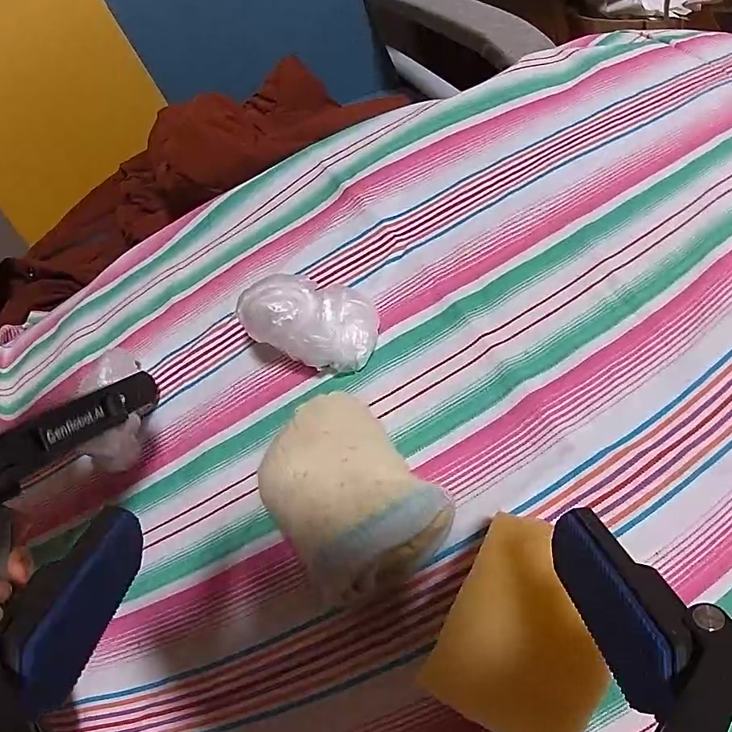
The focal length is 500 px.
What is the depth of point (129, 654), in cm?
19.5
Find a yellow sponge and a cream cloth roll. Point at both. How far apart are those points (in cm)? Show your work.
Yellow sponge: at (515, 659), depth ≈ 12.1 cm
Cream cloth roll: at (358, 517), depth ≈ 16.2 cm
Offset in the image plane ≈ 5.8 cm
Depth offset = 16.2 − 12.1 = 4.1 cm
Straight-line distance = √(offset in the image plane² + depth offset²) = √(5.8² + 4.1²) = 7.1 cm
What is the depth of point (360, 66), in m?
0.739
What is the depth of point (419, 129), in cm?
31.0
